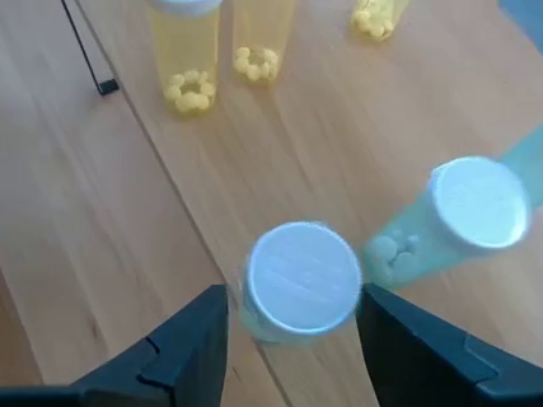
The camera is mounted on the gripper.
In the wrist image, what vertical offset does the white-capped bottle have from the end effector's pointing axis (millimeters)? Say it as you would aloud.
Up twelve millimetres
